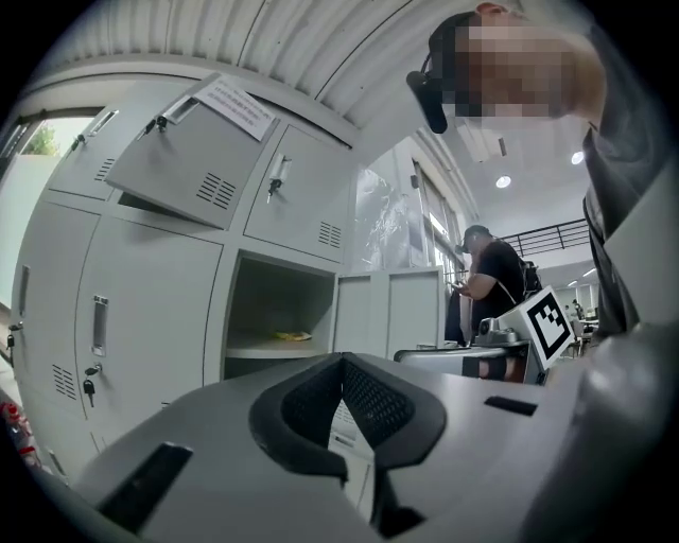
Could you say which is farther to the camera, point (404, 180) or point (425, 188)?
point (425, 188)

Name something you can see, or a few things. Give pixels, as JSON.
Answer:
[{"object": "higher locker door", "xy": [180, 176]}, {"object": "person", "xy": [493, 285]}]

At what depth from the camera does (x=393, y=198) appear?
0.811 m

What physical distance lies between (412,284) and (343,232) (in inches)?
9.76

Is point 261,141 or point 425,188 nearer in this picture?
point 261,141

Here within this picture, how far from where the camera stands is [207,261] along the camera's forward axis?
25.4 centimetres

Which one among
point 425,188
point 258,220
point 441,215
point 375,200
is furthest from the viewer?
point 441,215

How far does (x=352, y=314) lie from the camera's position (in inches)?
15.24

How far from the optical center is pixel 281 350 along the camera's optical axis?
0.367m

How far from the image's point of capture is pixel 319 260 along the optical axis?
0.405 metres

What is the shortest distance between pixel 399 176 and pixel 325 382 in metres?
2.316

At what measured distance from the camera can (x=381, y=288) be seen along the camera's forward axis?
34.8 cm

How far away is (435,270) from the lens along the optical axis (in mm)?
295

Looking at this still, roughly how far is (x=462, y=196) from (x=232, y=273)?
6.499 metres

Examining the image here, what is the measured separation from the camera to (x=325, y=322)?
51.8 cm

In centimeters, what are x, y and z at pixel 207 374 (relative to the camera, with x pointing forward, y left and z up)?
(21.8, 24.4, -19.2)

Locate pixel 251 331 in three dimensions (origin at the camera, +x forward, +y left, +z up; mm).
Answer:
(537, 323, -222)

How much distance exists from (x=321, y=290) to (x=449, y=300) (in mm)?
1748
